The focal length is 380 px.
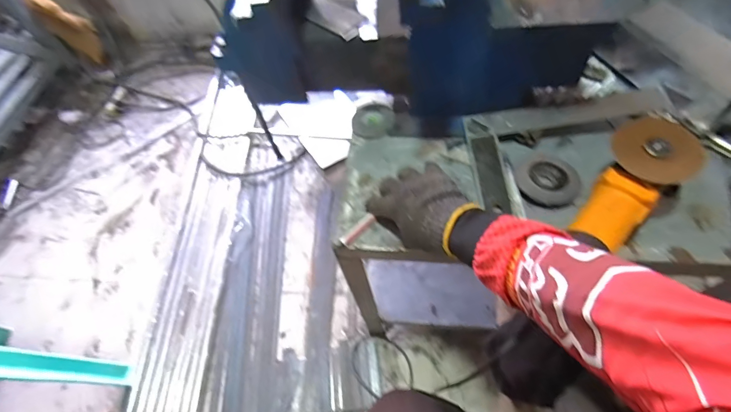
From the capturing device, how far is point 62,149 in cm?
147.0

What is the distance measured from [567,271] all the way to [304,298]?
2.819 feet

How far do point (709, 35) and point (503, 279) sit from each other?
2.331ft

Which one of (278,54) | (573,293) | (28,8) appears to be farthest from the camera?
(28,8)

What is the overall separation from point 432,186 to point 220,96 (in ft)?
4.21

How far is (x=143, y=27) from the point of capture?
1.71m

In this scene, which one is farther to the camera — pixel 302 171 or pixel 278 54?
pixel 302 171

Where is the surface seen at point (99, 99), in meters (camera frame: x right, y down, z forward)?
(-1.108, -0.442, 1.569)

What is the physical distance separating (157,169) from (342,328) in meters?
0.91

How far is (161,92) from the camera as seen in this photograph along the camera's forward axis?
5.244 feet

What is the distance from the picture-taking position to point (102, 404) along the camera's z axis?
3.253 ft

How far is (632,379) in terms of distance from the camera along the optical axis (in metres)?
0.26

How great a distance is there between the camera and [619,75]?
2.127 feet

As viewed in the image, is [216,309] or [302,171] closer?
[216,309]

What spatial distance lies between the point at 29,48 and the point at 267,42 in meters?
1.56

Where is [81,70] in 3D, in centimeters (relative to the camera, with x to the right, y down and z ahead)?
(-125.5, -59.7, 166.6)

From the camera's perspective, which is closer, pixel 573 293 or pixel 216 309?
pixel 573 293

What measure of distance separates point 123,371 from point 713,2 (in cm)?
154.1

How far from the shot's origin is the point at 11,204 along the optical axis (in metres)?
1.33

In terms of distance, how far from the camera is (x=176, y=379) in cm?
98.2

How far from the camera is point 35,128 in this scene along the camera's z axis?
151.4cm

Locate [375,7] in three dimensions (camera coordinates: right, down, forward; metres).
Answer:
(0.015, -0.299, 0.567)

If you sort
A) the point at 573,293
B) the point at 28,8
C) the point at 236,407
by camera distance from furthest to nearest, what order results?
the point at 28,8, the point at 236,407, the point at 573,293
